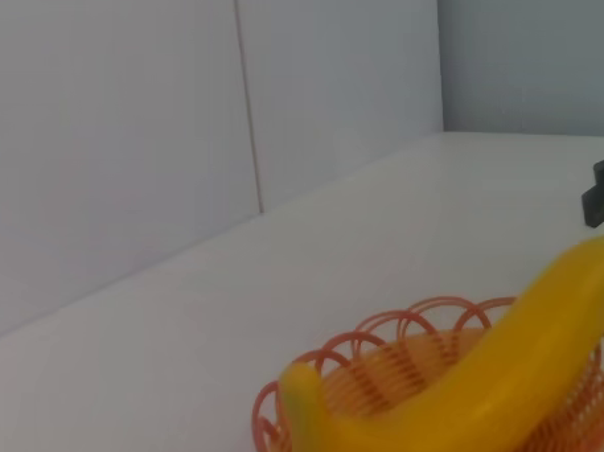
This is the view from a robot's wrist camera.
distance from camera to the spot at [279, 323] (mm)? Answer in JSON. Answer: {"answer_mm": 511}
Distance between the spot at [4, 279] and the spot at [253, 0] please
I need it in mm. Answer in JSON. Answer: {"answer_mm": 314}
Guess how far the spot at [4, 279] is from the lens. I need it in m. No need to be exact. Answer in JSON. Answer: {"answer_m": 0.53}
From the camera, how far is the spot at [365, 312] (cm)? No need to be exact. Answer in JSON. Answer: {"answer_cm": 51}
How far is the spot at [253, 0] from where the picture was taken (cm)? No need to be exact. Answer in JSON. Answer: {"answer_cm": 68}
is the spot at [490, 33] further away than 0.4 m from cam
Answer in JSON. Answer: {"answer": true}
